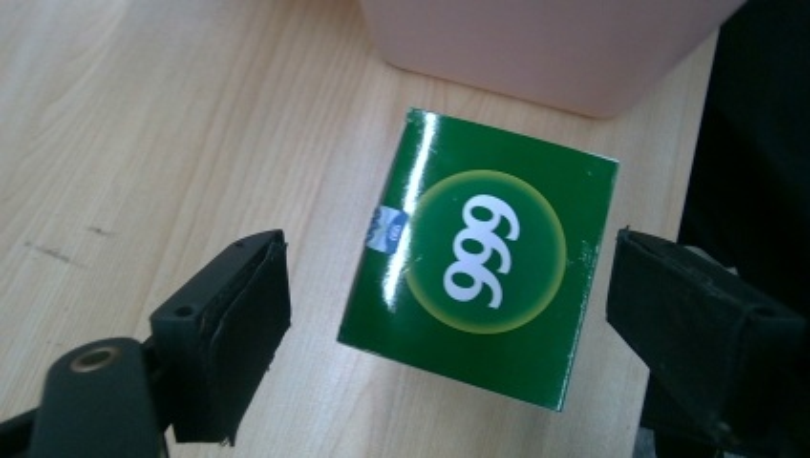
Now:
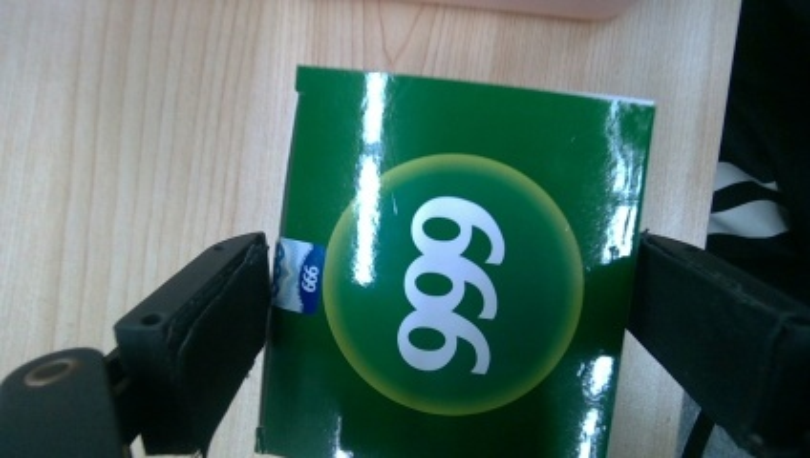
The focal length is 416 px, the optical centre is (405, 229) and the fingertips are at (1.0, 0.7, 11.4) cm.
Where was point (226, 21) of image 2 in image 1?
[335, 78]
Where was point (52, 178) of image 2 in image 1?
[183, 164]
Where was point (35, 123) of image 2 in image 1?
[181, 125]
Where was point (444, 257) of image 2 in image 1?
[481, 231]
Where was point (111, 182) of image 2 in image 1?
[225, 174]
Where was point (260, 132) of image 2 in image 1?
[344, 157]
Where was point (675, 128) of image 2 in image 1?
[649, 200]
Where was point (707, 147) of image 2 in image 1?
[671, 218]
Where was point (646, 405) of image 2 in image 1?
[610, 413]
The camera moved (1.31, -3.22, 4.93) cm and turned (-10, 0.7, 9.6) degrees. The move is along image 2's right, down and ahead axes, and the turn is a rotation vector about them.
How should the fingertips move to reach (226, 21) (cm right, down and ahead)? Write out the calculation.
Match in image 1: (335, 78)
Lens distortion: small
Without the rotation = (335, 78) rotated by (10, -0.7, -9.6) degrees = (291, 5)
Shift in x = 291 - 226 = 65 px
Pixels from centre = 291 - 405 = -114 px
Depth = (focal length × move right - pixels from centre × move ahead) / shift = (416 × 1.31 - (-114) × 4.93) / 65 = (544.96 - (-562.02)) / 65 = 1106.98 / 65 = 17.0 cm
Right of the camera = (x - centre x) × depth / focal length = (226 - 405) × 17.0 / 416 = -7.3 cm
Down from the camera = (y - centre y) × depth / focal length = (21 - 229) × 17.0 / 416 = -8.5 cm
Offset = (right, down, depth) - fingertips = (-7.3, -8.5, 17.0) - (1.0, 0.7, 11.4) = (-8.3, -9.2, 5.6) cm
Between the fingers? no
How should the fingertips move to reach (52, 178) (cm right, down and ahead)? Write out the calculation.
Match in image 1: (183, 164)
Lens distortion: small
Without the rotation = (183, 164) rotated by (10, -0.7, -9.6) degrees = (154, 127)
Shift in x = 154 - 52 = 102 px
Pixels from centre = 154 - 405 = -251 px
Depth = (focal length × move right - pixels from centre × move ahead) / shift = (416 × 1.31 - (-251) × 4.93) / 102 = (544.96 - (-1237.43)) / 102 = 1782.39 / 102 = 17.5 cm
Right of the camera ≈ -15.0 cm
Down from the camera ≈ -2.2 cm
Offset = (right, down, depth) - fingertips = (-15.0, -2.2, 17.5) - (1.0, 0.7, 11.4) = (-16.0, -2.9, 6.1) cm
Between the fingers? no
